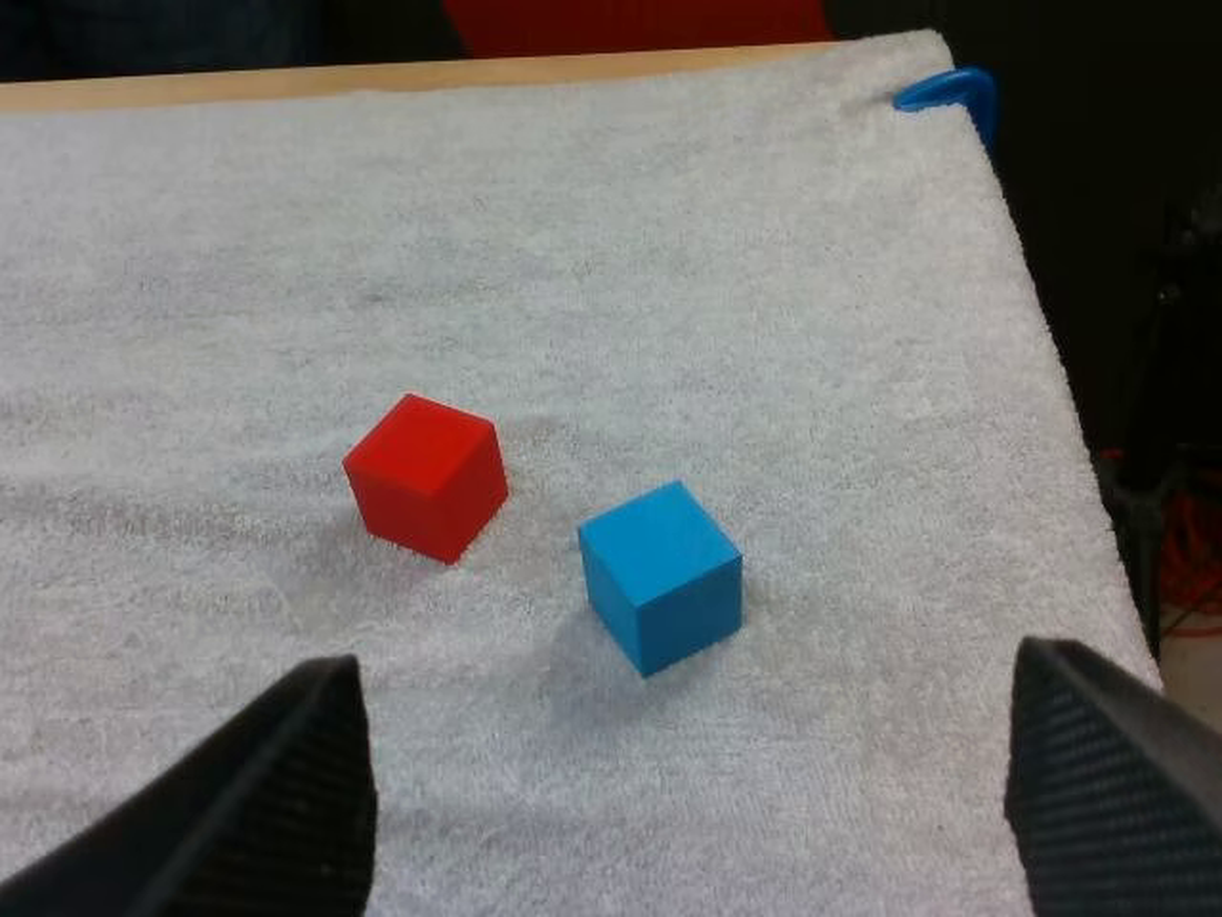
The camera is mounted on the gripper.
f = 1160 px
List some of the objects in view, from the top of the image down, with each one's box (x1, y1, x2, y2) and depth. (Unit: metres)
1. blue plastic clamp: [894, 67, 999, 153]; 0.607 m
2. red cube: [344, 394, 508, 564]; 0.393 m
3. blue cube: [579, 481, 741, 676]; 0.350 m

